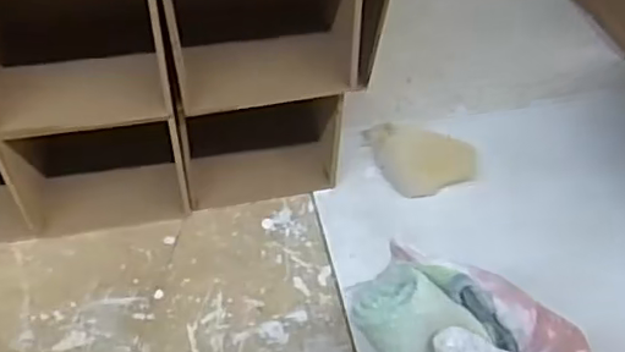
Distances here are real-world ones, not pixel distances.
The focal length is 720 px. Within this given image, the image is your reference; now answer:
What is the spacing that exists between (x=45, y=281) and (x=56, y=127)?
0.397 feet

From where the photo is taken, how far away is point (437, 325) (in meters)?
0.35

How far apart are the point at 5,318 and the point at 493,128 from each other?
0.40 metres

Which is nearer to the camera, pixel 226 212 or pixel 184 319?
pixel 184 319

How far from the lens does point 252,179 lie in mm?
556

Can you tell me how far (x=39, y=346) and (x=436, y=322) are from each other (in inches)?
10.65

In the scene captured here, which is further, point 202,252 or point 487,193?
point 487,193

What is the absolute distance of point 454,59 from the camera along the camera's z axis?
0.68 meters

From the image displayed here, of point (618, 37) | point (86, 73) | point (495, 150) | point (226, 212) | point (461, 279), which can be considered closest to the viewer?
point (461, 279)

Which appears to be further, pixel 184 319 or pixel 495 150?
pixel 495 150

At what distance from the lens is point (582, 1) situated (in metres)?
0.69

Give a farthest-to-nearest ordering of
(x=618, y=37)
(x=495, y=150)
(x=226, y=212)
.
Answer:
(x=618, y=37) → (x=495, y=150) → (x=226, y=212)

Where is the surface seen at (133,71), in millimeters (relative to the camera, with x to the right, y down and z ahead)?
(-122, -72, 487)

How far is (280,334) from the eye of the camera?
18.97 inches

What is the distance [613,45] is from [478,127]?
17.2cm

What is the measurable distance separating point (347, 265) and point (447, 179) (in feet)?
0.36

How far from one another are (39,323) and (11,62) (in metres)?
0.17

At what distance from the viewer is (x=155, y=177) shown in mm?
536

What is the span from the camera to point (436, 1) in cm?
73.2

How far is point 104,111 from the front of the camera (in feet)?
1.51

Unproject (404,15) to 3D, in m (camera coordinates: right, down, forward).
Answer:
(0.093, -0.163, 0.727)

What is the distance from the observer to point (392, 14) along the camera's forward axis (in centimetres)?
73.1

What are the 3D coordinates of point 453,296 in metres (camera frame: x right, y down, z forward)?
(0.067, 0.058, 0.349)
